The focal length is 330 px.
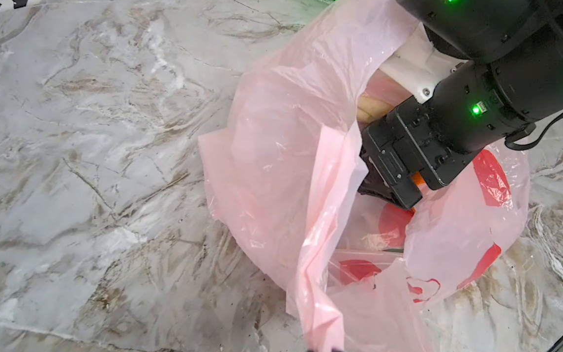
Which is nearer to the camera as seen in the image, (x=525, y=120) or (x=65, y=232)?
(x=525, y=120)

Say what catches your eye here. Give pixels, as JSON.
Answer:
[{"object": "plastic bag", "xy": [281, 160]}]

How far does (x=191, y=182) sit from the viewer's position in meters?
0.38

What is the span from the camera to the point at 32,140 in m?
0.42

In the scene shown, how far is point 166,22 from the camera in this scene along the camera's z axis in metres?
0.53

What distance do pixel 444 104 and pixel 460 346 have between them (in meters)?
0.21

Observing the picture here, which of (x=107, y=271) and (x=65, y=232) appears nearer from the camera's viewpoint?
(x=107, y=271)

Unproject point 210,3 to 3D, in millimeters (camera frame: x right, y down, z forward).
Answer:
(-106, -251, 548)

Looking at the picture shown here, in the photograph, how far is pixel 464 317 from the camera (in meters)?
0.29

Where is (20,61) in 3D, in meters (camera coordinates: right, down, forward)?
(-0.331, -0.138, 0.489)

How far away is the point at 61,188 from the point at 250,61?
26.2 cm

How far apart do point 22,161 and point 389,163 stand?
15.58 inches

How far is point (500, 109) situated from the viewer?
185 mm

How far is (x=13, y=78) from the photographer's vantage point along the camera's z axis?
0.47m

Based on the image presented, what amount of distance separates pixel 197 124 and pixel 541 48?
0.35 meters

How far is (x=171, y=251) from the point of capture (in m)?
0.34

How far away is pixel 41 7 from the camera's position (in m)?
0.55

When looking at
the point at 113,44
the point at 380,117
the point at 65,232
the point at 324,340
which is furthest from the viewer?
the point at 113,44
